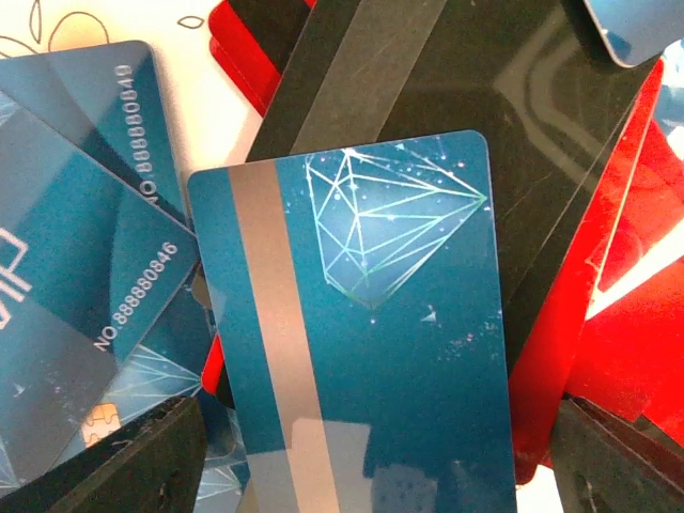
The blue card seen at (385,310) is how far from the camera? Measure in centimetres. 8.1 cm
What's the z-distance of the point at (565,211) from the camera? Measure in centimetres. 7.9 cm
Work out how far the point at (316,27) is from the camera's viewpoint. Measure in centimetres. 7.5 cm
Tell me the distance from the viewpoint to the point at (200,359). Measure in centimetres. 9.5 cm
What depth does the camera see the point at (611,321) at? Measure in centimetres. 8.7 cm
